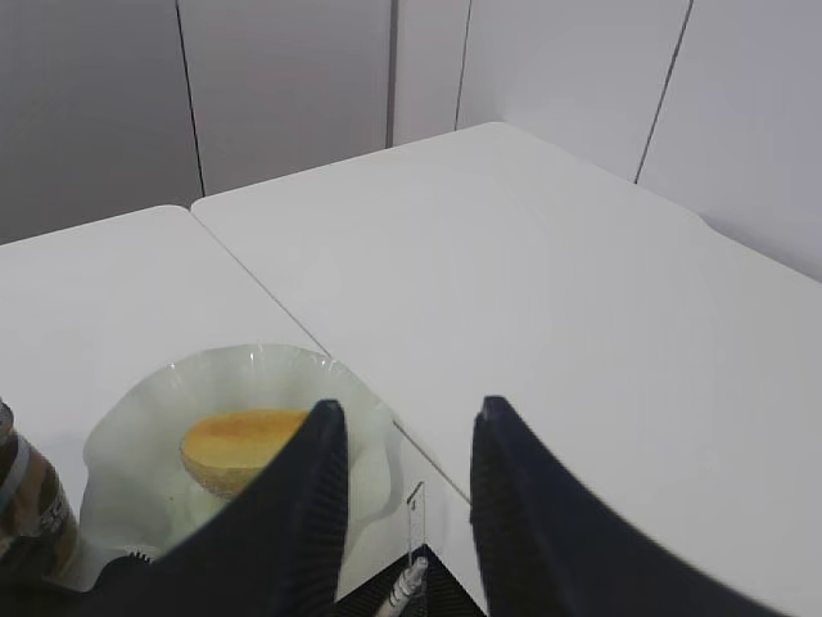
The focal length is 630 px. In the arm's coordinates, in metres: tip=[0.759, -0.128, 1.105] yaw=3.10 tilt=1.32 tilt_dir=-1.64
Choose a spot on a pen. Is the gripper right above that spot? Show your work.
Pen: at (405, 585)
Where the gripper would land: below the image
Gap right in the image ≈ 0.026 m
Gap up in the image ≈ 0.073 m
Image right, in the arm's axes = (cos(yaw), sin(yaw)) = (cos(3.10), sin(3.10)) = (-0.999, 0.042)
Image up, in the arm's axes = (-sin(yaw), cos(yaw)) = (-0.042, -0.999)
Move = gap right × image right + gap up × image up = 0.026 × (-0.999, 0.042) + 0.073 × (-0.042, -0.999) = (-0.029, -0.072) m
Target = tip + move = (0.759, -0.128) + (-0.029, -0.072) = (0.730, -0.200) m
Length of the move = √((-0.029)² + (-0.072)²) = 0.078 m
Lined up (within 0.02 m)? 0.078 ≥ 0.02, so no
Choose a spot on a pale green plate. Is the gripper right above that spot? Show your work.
Pale green plate: at (141, 424)
Where the gripper would land: below the image
Gap right in the image ≈ -0.165 m
Gap up in the image ≈ 0.238 m
Image right, in the arm's axes = (cos(yaw), sin(yaw)) = (cos(3.10), sin(3.10)) = (-0.999, 0.042)
Image up, in the arm's axes = (-sin(yaw), cos(yaw)) = (-0.042, -0.999)
Move = gap right × image right + gap up × image up = -0.165 × (-0.999, 0.042) + 0.238 × (-0.042, -0.999) = (0.155, -0.245) m
Target = tip + move = (0.759, -0.128) + (0.155, -0.245) = (0.914, -0.373) m
Length of the move = √(0.155² + (-0.245)²) = 0.290 m
Lined up (within 0.02 m)? 0.290 ≥ 0.02, so no
